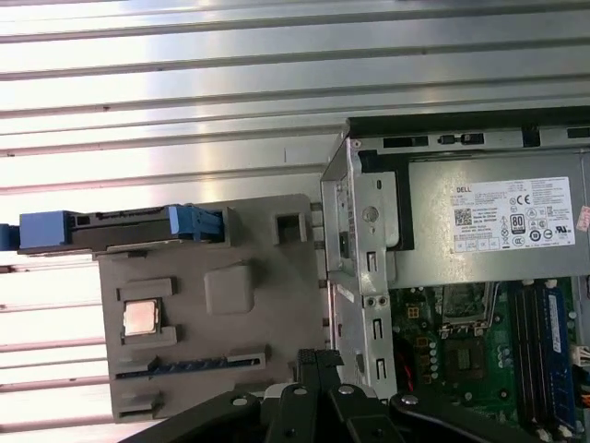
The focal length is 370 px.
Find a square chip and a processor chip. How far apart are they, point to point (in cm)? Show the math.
Square chip: at (464, 354), depth ~ 35.8 cm
Processor chip: at (140, 316), depth ~ 35.5 cm
Gap across the image ~ 32.0 cm
Depth gap = 35.8 - 35.5 = 0.3 cm
Distance = sqrt(gap across the image**2 + depth gap**2) = sqrt(32.0**2 + 0.3**2) = 32.0 cm
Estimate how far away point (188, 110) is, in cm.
38.3
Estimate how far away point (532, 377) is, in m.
0.35
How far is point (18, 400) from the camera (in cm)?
36.7
